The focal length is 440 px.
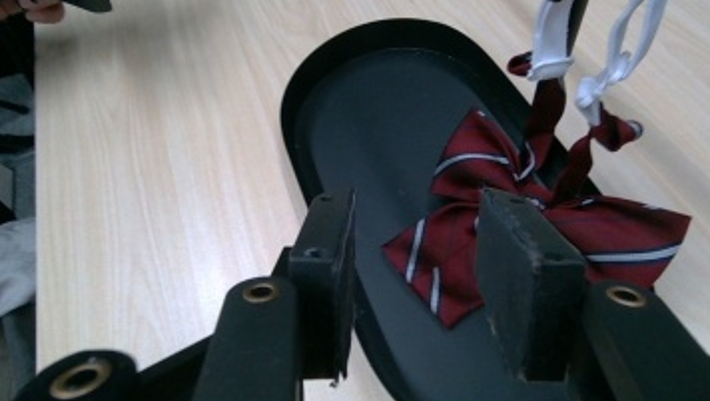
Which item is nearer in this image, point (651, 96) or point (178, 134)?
point (651, 96)

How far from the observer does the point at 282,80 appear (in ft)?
1.178

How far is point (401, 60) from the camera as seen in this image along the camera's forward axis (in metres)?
0.340

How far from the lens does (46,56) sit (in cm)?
42.6

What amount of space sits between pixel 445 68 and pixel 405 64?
32 millimetres

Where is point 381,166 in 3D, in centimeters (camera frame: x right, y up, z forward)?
(1.9, 2.4, 30.0)

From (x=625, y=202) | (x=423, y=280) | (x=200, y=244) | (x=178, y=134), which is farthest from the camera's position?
(x=178, y=134)

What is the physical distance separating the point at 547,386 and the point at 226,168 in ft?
0.826

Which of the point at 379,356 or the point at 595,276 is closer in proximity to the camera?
the point at 595,276

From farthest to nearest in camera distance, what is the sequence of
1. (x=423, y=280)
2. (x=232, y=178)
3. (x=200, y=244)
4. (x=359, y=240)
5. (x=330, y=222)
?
1. (x=232, y=178)
2. (x=200, y=244)
3. (x=359, y=240)
4. (x=423, y=280)
5. (x=330, y=222)

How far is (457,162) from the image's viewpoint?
0.825ft

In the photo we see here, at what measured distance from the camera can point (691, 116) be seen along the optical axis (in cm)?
27.9

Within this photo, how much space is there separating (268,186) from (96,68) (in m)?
0.229

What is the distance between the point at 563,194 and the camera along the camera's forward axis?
21.2 cm

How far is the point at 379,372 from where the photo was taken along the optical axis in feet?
0.770

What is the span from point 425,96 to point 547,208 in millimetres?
140

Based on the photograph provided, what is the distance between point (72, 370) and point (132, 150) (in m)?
0.329

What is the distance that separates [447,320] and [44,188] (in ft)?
1.054

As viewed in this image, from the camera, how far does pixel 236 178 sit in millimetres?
321

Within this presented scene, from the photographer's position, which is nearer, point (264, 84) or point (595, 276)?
point (595, 276)

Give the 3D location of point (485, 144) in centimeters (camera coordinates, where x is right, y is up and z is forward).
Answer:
(7.6, 3.2, 24.6)

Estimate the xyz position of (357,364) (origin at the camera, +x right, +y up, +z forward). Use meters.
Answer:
(0.002, -0.092, 0.246)

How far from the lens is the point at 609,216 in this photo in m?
0.201
